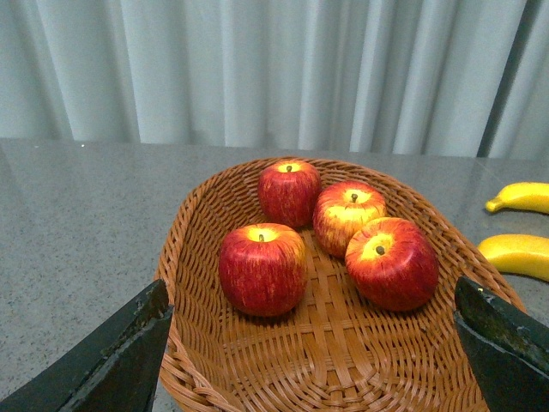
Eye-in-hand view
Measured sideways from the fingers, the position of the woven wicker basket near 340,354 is 0.04 m to the right.
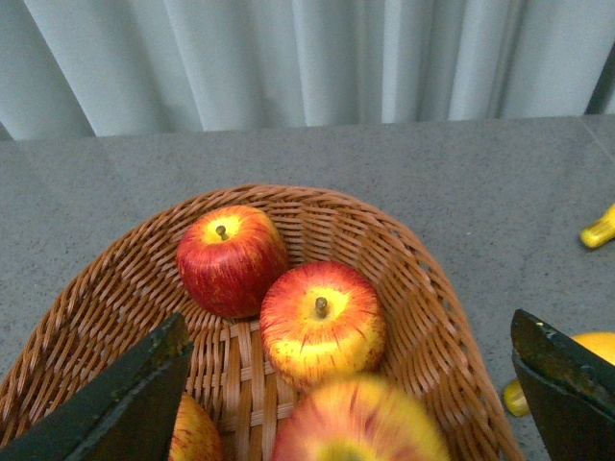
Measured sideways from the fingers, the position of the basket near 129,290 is 0.13 m to the left.
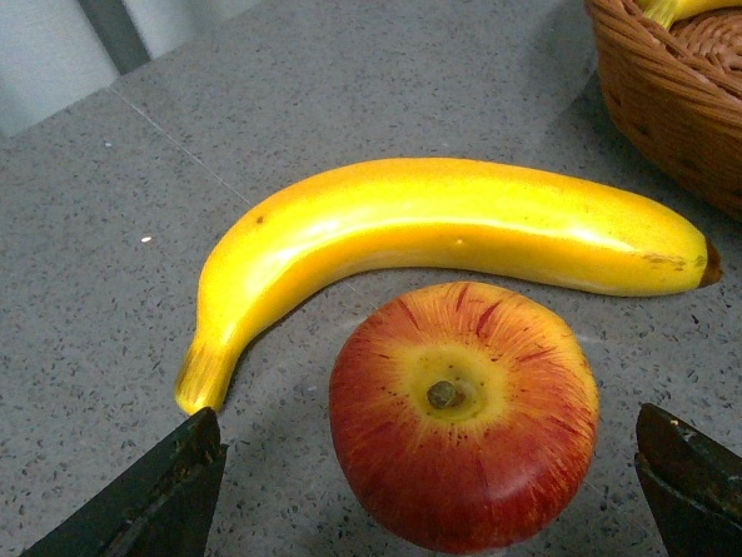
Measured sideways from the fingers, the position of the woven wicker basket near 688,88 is 0.09 m to the right.
